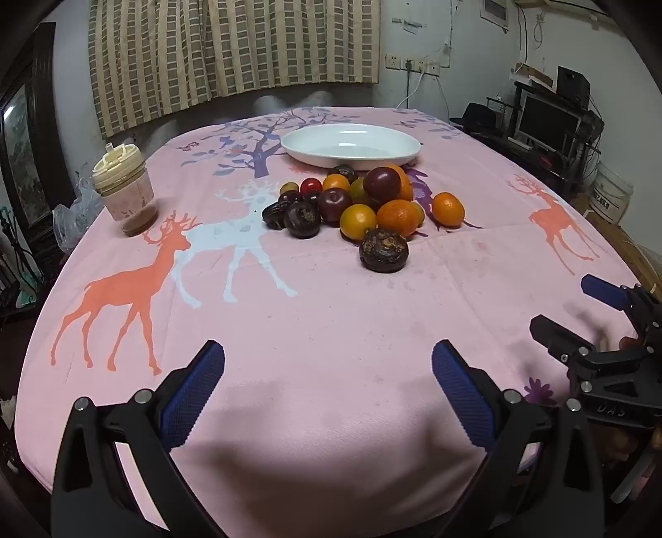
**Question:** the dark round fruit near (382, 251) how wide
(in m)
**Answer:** 0.042

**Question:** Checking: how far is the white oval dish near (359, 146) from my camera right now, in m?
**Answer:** 0.466

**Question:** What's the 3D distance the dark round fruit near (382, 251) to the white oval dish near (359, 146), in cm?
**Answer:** 34.4

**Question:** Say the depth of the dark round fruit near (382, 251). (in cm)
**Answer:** 21.5

